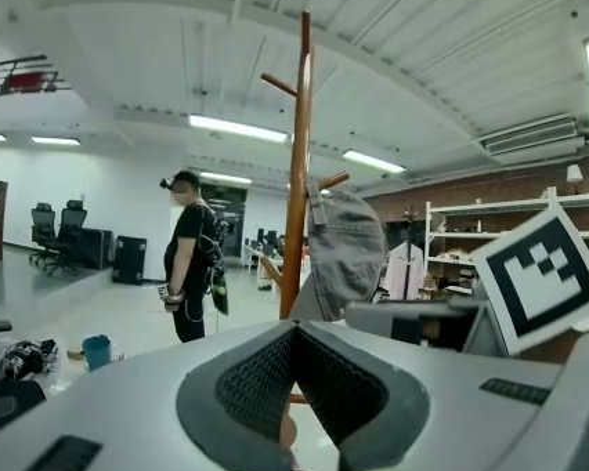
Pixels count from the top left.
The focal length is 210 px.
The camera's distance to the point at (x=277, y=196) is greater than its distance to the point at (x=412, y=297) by 8 feet.
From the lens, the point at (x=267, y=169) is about 16 feet away.
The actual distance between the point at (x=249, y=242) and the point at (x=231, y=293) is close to 5 feet.
